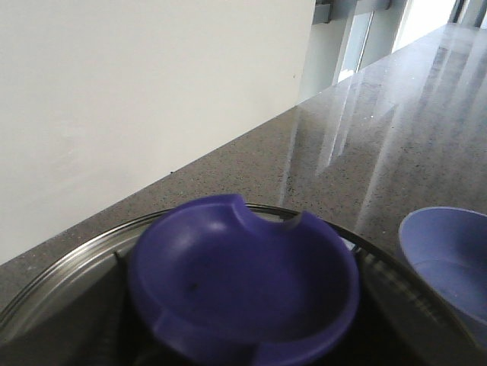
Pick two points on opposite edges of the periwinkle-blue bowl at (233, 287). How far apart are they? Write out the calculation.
Real span ≈ 5.9 cm
Edges: (128, 278), (357, 282)
Apparent span = √((357 − 128)² + (282 − 278)²) = 229 px
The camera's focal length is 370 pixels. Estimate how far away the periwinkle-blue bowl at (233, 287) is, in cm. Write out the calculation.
Distance from the camera = focal length × real span ÷ apparent span = 370 × 5.9 ÷ 229 = 9.5 cm
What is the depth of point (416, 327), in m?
0.078
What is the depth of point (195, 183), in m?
0.477
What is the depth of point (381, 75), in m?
1.008
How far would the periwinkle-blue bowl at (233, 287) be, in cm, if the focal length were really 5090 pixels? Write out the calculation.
Distance from the camera = focal length × real span ÷ apparent span = 5090 × 5.9 ÷ 229 = 131.1 cm
